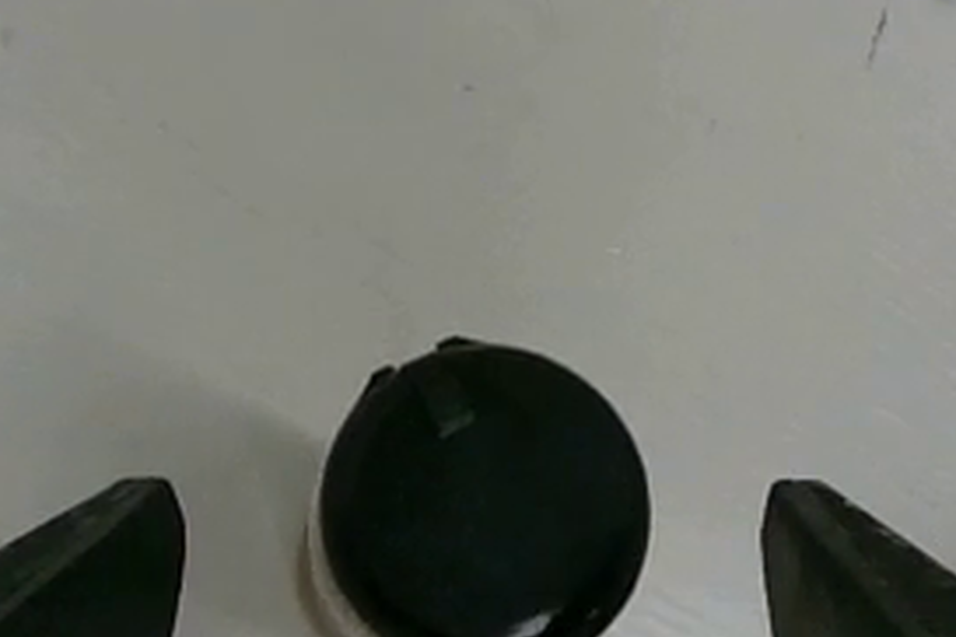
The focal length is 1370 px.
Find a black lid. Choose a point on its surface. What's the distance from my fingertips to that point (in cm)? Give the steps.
Where the fingertips would meet: pixel (466, 514), depth ≈ 14.9 cm
Black lid: pixel (485, 509), depth ≈ 16.5 cm
Ahead = object depth - fingertip depth = 16.5 - 14.9 = 1.6 cm
Right of the fingertips ≈ 0.2 cm
Down from the fingertips ≈ 0.1 cm
Distance = √(ahead² + right² + down²) = √(1.6² + 0.2² + 0.1²) = 1.6 cm
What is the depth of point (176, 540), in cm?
15.4
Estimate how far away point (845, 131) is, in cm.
31.0
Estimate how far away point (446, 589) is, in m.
0.162
